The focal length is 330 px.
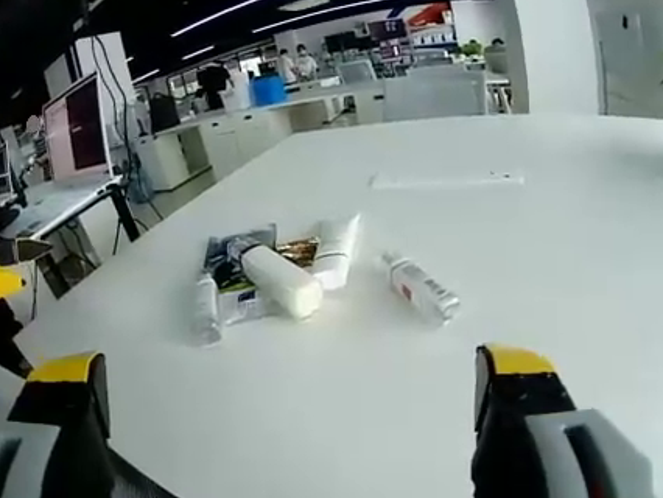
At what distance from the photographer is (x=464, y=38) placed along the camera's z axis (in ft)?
14.350

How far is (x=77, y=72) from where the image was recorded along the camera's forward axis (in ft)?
1.725

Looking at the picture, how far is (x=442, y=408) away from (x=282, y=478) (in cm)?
12.6

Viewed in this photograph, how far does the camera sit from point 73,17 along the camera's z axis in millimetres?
305

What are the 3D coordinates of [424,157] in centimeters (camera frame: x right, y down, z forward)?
(21.1, -19.8, 69.5)

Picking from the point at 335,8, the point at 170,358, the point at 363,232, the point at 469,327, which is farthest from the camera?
the point at 335,8

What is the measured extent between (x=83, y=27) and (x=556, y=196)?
815 mm

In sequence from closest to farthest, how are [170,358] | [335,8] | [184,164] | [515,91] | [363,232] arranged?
[170,358] → [363,232] → [515,91] → [184,164] → [335,8]

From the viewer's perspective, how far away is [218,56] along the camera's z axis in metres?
4.729

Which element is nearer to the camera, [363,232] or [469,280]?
[469,280]

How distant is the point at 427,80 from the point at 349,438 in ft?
4.030

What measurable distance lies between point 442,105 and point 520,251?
936mm

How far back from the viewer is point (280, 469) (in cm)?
19.6

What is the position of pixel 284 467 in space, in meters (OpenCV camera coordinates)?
(-0.028, 0.160, 0.197)

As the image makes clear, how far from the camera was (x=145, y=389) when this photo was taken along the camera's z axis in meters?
0.268

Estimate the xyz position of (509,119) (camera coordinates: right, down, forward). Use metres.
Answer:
(0.587, -0.390, 0.880)

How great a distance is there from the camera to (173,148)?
336.6 centimetres

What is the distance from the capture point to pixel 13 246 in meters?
0.218

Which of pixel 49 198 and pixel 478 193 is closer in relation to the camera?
pixel 478 193

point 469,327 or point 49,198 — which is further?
point 49,198

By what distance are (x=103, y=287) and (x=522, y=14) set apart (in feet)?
9.427

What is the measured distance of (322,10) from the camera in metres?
4.479

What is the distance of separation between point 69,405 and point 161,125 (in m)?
3.832
